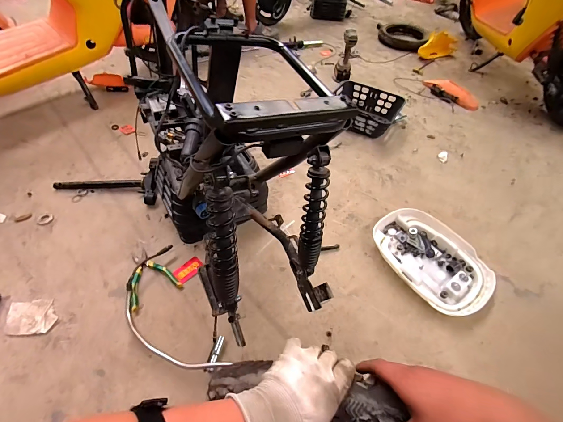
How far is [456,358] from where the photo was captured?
0.783 m

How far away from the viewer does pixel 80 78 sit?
145.5cm

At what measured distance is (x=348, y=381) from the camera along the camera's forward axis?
0.336 m

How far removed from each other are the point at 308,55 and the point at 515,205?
1.616 m

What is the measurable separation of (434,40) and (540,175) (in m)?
1.331

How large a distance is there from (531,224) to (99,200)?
1708mm

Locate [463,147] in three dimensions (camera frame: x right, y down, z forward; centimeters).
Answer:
(92.7, -32.5, 144.9)

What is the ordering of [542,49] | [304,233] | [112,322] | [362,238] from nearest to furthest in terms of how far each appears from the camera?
[304,233] → [112,322] → [362,238] → [542,49]

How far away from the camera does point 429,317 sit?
851 mm

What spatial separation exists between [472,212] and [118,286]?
131.4cm

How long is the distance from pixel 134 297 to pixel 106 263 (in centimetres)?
17.7

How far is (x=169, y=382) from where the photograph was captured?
2.178 ft

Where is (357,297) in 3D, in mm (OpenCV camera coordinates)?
(232, 264, 864)

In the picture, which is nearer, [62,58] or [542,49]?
[62,58]

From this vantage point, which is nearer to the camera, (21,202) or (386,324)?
(386,324)

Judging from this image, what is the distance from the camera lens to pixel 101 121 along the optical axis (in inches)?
54.53

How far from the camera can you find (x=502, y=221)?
1.142 meters

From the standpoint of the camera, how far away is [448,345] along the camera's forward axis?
79.4 centimetres

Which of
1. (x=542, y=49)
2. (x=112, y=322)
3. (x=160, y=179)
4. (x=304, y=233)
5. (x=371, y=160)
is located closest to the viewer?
(x=304, y=233)

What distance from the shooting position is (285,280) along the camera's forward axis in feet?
2.887

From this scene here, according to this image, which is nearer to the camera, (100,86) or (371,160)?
(371,160)

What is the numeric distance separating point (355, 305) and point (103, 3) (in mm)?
1686

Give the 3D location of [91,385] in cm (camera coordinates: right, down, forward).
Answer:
(-45.7, 42.0, 68.4)
